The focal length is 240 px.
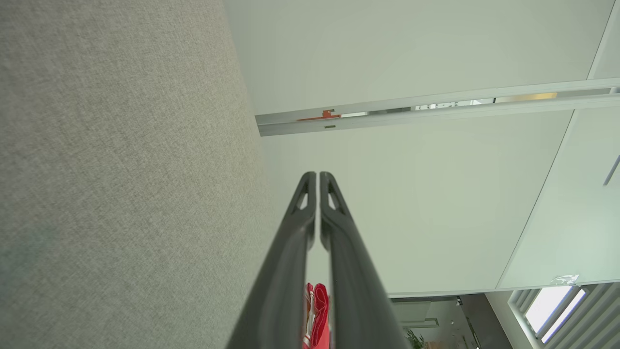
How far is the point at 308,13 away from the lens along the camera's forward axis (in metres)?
0.596

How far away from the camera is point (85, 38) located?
5.34 inches

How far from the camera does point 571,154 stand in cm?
73.8

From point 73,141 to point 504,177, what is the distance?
3.424ft

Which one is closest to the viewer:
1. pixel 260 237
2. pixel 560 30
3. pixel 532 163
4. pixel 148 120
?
pixel 148 120

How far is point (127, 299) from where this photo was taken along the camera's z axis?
0.153m

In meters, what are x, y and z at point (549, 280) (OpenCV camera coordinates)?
(1.151, 0.547, 1.063)

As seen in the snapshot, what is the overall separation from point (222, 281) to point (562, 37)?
3.081ft

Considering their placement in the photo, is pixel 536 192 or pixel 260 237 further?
pixel 536 192

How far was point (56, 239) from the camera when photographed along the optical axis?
117 millimetres

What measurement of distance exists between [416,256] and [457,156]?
501mm

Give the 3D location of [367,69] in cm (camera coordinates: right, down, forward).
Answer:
(16.1, -27.3, 65.5)

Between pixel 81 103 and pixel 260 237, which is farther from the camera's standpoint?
pixel 260 237

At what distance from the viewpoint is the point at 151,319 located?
0.556 feet

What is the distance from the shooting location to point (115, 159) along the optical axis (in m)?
0.150

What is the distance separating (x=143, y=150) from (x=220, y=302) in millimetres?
181

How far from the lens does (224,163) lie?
28.0cm
